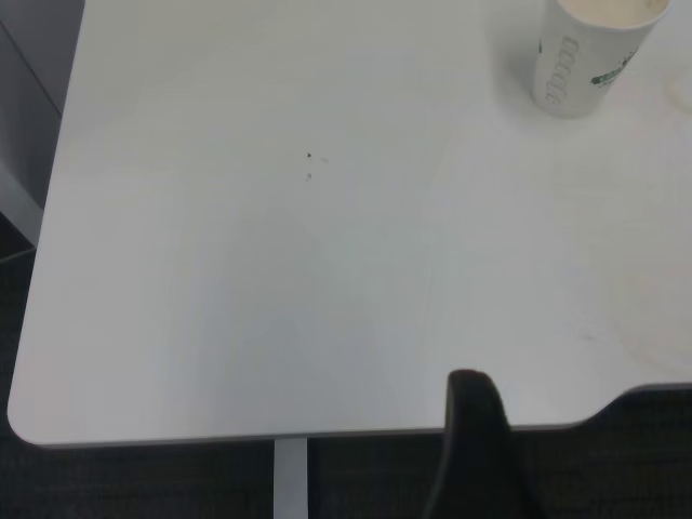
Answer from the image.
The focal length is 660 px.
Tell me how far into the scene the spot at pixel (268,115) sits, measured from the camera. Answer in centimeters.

Around 59.0 cm.

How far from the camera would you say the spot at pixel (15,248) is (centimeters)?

Its depth is about 150.8 cm.

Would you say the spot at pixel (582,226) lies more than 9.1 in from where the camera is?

Yes.

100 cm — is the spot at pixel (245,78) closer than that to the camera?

Yes.

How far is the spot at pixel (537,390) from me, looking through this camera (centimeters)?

Roughly 47.7 cm from the viewpoint.

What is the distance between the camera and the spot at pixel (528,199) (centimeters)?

54.4 cm, roughly.

